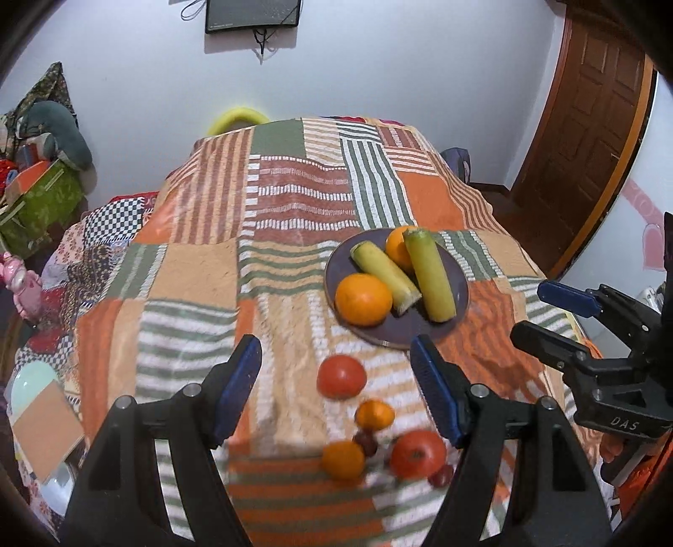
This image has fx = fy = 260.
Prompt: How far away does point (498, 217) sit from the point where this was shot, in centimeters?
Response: 168.9 cm

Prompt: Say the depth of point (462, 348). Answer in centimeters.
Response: 26.9 cm

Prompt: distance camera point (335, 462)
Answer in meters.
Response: 0.164 m

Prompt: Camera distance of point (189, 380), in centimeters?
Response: 22.1 cm

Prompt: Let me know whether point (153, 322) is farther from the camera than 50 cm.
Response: no

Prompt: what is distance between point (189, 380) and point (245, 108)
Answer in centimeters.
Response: 118.1 cm

